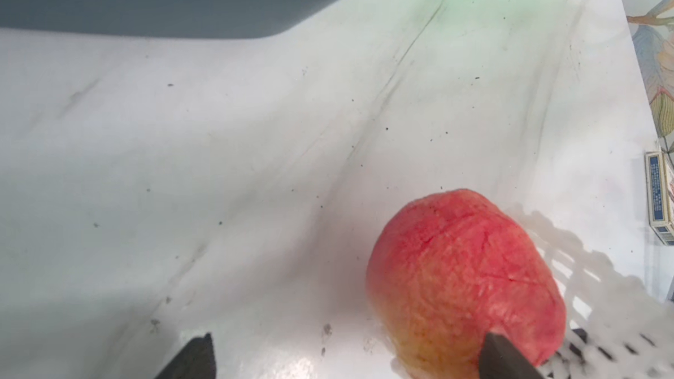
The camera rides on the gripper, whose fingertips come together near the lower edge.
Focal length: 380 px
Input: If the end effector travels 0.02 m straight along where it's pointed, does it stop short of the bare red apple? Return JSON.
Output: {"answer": false}
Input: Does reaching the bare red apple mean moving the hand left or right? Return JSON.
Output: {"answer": "right"}
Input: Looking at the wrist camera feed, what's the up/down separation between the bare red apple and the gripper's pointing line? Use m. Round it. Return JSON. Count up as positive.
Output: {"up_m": 0.02}
